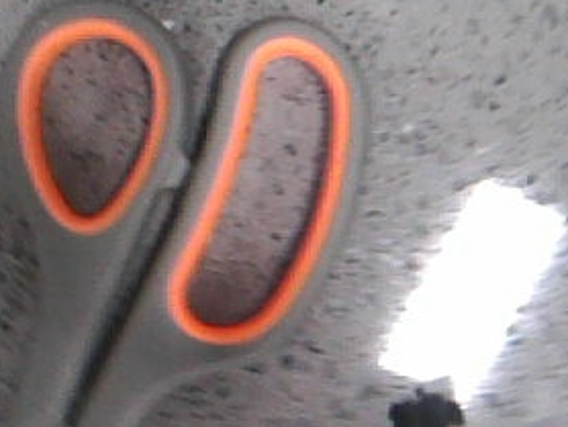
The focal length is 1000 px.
Point to the scissors. If something is missing from the image, reply "null". -> (156, 231)
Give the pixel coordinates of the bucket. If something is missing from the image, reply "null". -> null
I'm wondering how far pixel (176, 285) is from pixel (558, 62). Measure in millimetres. -> 94mm.
